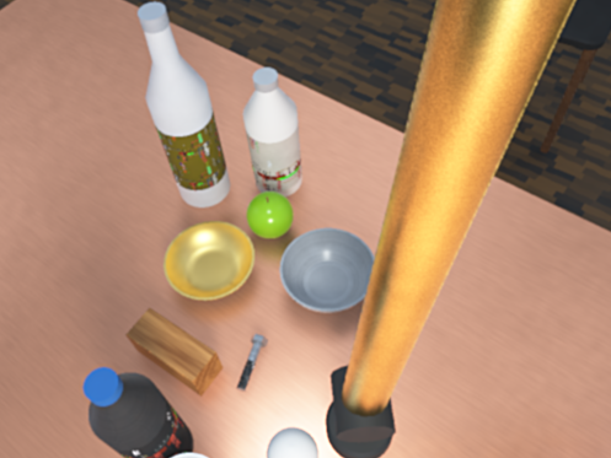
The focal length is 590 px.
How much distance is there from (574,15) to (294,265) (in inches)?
56.43

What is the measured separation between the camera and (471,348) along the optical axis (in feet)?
2.35

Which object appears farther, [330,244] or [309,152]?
[309,152]

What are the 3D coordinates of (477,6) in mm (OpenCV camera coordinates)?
(55, -71, 194)

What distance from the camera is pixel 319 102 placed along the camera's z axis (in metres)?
0.96

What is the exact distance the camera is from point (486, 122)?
230 millimetres

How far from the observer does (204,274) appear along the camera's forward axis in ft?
2.57

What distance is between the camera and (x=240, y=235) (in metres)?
0.79

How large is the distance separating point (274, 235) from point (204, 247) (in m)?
0.10

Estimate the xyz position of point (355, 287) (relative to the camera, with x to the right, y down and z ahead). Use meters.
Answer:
(0.064, 0.076, 0.757)

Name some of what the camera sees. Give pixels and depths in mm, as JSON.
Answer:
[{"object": "block", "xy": [175, 351], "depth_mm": 671}, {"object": "bolt", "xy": [251, 360], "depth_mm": 701}, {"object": "bottle", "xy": [135, 419], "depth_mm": 511}, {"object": "ball", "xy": [293, 454], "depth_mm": 599}]

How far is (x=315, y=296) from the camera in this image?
2.485ft

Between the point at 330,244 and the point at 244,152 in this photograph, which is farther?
the point at 244,152

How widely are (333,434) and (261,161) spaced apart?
0.36 meters

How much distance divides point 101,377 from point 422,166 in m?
0.35

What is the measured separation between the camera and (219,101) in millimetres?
970

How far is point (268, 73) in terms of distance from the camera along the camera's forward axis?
2.340ft
